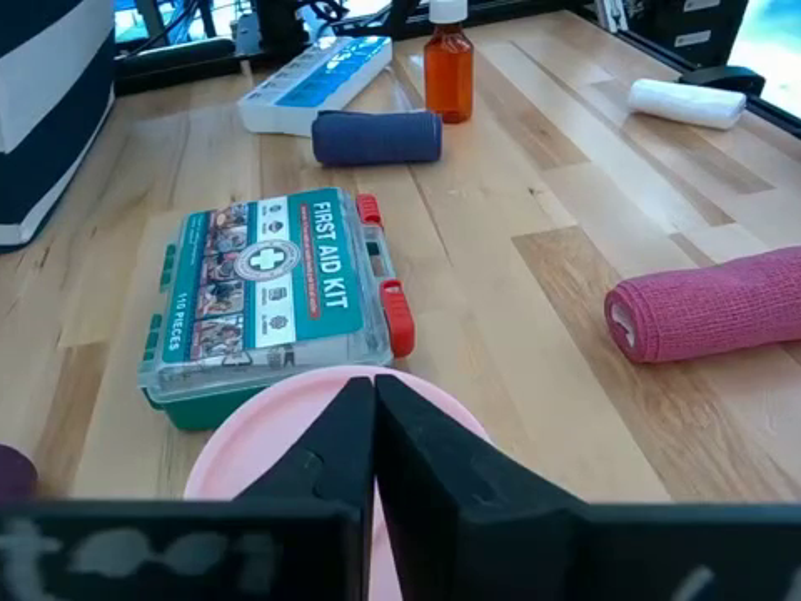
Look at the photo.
range to the teal first-aid box located at x=281, y=297:
11.3 inches
the magenta roll located at x=775, y=297 forward distance from tips along the approach axis:
5.8 inches
lateral correction for the magenta roll located at x=775, y=297:
Right: 8.1 inches
left/right shift for the teal first-aid box located at x=281, y=297:
Left: 1.4 inches
